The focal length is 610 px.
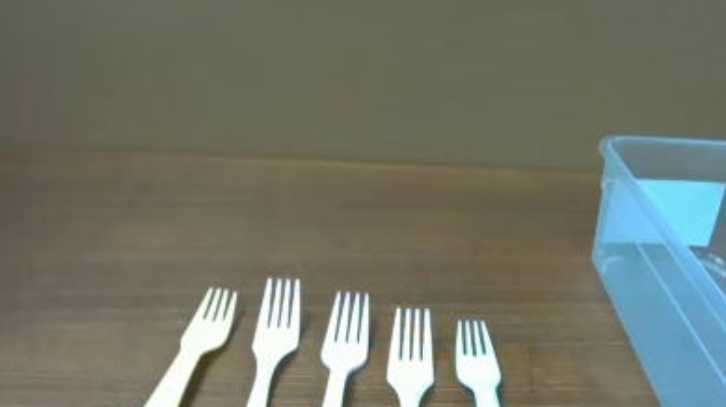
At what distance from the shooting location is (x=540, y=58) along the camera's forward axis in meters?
0.57

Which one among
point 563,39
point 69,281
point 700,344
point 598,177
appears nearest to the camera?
point 700,344

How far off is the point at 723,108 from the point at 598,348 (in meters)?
0.35

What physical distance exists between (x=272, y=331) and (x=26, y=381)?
0.13 m

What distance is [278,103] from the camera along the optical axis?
62.1cm

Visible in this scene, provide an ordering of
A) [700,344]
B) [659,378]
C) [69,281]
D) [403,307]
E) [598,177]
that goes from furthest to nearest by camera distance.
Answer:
[598,177] > [69,281] > [403,307] > [659,378] > [700,344]

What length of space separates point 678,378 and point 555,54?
0.36 metres

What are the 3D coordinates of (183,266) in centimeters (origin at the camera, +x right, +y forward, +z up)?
(-12.9, 46.2, -4.7)

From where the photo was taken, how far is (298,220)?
523mm

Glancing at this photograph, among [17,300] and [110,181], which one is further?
[110,181]

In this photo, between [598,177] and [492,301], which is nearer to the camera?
[492,301]

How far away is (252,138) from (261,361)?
0.33 m

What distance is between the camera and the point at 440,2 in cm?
55.9

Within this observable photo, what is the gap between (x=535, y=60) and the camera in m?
0.57

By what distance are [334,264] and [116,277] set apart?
15.1cm

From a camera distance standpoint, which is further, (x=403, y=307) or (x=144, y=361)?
(x=403, y=307)

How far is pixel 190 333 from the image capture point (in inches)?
15.25

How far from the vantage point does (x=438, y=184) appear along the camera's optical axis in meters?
0.59

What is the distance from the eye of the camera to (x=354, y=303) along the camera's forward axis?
16.38 inches

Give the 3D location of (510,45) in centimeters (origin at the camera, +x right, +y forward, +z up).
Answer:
(14.2, 57.0, 15.1)

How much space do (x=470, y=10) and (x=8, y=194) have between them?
1.442 ft

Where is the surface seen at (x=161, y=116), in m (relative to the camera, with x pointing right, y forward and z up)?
(-0.198, 0.639, 0.087)

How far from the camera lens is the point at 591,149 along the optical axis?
0.61m
